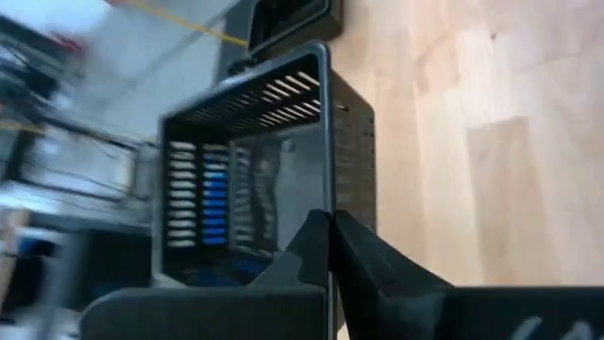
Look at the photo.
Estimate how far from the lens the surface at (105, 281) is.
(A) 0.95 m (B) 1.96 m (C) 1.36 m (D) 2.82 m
B
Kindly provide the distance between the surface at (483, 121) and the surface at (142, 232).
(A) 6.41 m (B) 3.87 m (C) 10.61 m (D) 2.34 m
D
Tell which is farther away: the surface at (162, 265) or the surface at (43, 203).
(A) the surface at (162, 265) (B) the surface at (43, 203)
B
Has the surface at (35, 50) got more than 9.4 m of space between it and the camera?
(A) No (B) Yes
A
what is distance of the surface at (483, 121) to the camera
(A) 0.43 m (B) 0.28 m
B
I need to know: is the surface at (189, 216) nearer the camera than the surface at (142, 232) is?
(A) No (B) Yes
B
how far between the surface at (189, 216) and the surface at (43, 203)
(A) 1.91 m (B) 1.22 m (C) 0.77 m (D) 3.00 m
D
